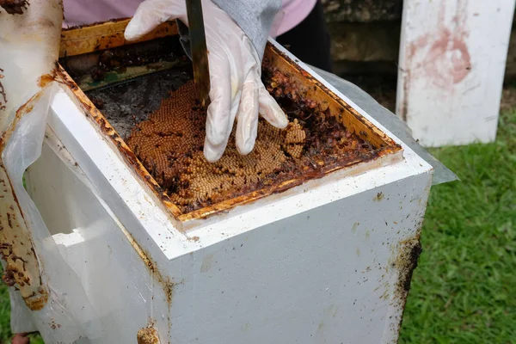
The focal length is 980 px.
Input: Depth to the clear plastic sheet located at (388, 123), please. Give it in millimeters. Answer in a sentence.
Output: The scene depth at the clear plastic sheet located at (388, 123) is 999 mm.
